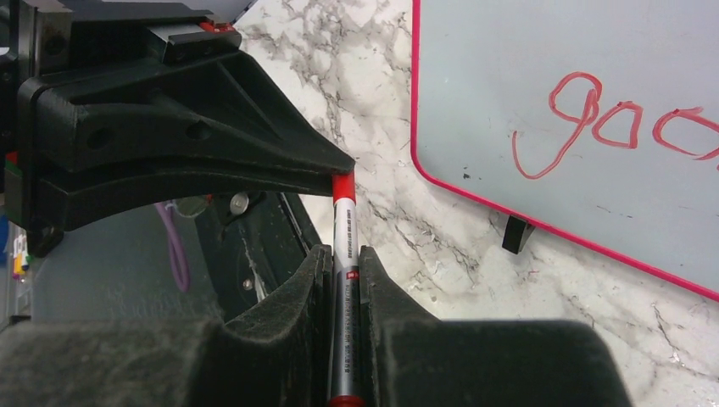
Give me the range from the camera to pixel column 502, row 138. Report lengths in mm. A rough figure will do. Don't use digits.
two hundred forty-nine millimetres
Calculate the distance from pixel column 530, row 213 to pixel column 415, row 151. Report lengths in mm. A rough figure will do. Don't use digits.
one hundred two millimetres
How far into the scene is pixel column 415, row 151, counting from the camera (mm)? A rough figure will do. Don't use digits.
three hundred nine millimetres
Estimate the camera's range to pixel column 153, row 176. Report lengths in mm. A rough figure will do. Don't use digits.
one hundred thirty-six millimetres
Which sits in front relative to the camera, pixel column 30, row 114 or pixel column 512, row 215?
pixel column 30, row 114
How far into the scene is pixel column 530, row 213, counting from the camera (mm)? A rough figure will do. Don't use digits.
two hundred sixty-five millimetres
